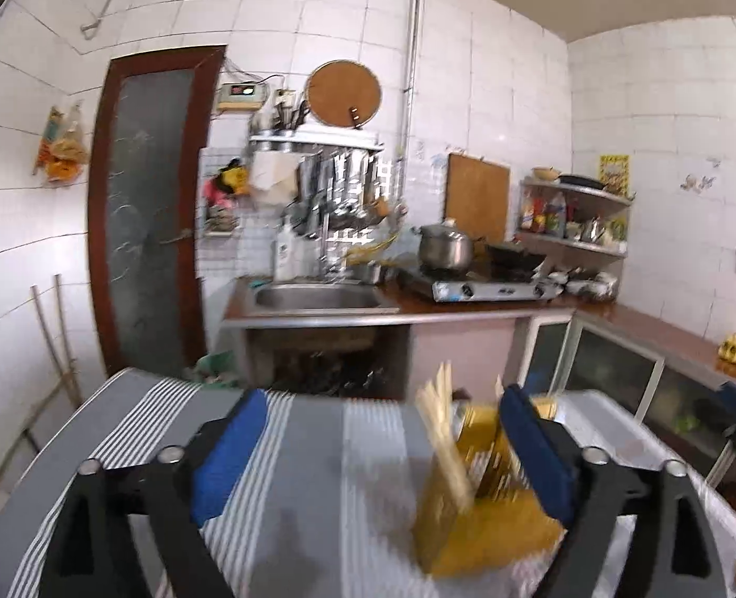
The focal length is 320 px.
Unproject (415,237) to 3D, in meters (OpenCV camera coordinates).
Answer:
(0.233, -0.304, 1.577)

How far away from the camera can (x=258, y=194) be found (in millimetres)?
1192

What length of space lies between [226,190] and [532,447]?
1267mm

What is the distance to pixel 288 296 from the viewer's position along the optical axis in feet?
3.862

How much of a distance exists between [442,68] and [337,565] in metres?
1.930

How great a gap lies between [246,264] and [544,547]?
1429 millimetres

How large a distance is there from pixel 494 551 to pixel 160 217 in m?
1.574

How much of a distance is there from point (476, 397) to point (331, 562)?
48.72 inches

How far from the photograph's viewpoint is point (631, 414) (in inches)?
38.46

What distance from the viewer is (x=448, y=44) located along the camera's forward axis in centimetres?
134.0

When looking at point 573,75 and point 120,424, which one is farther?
point 573,75

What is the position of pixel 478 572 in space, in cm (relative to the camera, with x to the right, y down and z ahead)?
(10.6, 27.1, 21.9)

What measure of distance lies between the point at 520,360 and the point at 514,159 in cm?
117.5

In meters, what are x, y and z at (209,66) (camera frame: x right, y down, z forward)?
(-0.738, -1.061, 1.060)

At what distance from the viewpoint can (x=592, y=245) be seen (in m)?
1.452

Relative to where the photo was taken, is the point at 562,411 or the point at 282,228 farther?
the point at 282,228

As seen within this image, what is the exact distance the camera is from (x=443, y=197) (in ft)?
5.176

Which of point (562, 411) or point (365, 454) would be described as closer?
point (365, 454)

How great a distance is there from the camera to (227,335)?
4.690ft

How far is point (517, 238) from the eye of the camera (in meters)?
1.738

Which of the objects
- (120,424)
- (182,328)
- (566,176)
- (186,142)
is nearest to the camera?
(120,424)

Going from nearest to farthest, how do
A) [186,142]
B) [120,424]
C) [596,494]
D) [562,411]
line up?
[596,494], [120,424], [562,411], [186,142]

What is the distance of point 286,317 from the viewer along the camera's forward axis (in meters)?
0.922
